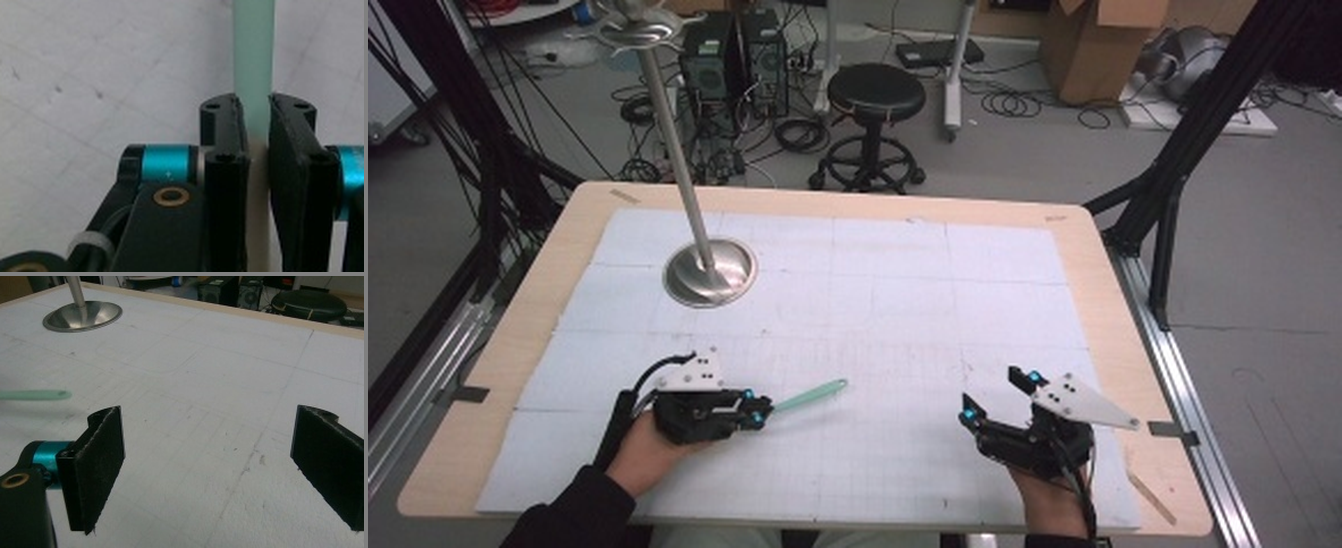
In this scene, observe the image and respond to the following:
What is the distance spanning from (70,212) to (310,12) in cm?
13.3

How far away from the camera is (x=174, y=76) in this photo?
0.158 meters

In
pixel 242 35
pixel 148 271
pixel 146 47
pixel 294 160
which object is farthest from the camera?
pixel 146 47

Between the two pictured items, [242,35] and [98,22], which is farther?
[98,22]

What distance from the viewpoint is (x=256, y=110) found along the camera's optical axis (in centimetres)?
10.0

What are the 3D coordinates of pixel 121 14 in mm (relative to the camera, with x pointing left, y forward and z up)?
(25, 174, 50)

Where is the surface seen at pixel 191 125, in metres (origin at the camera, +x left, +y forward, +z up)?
(-0.004, 0.146, 0.004)

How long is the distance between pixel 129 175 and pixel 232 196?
0.77 inches

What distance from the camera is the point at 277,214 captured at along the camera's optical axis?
0.089 metres

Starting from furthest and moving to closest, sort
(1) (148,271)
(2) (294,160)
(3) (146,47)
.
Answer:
(3) (146,47) → (2) (294,160) → (1) (148,271)

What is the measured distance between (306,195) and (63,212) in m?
0.079

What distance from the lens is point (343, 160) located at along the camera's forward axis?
7.5 centimetres

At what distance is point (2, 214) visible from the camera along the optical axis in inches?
4.93

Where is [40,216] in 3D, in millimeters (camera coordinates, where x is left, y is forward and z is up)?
(40, 126, -23)

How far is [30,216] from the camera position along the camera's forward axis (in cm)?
12.5

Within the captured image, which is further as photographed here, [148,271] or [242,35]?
[242,35]

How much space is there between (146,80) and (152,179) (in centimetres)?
8.2

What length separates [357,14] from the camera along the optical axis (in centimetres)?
18.6

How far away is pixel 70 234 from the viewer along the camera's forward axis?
0.405 feet

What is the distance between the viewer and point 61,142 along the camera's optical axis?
0.456 feet

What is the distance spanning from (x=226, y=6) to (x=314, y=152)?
0.123m

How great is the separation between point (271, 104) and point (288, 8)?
0.103m
